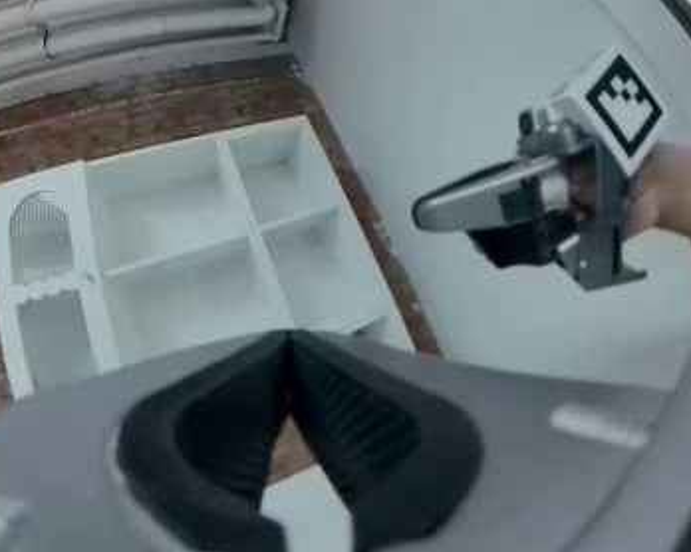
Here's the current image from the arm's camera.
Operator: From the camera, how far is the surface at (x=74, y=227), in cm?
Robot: 55.4 cm.
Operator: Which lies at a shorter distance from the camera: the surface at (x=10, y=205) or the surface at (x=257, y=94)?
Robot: The surface at (x=10, y=205).
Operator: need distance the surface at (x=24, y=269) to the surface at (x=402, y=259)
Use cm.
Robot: 132.1 cm.
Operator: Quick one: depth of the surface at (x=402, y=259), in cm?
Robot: 133.1 cm.
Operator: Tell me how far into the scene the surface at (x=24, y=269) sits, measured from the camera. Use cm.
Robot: 50.0 cm.
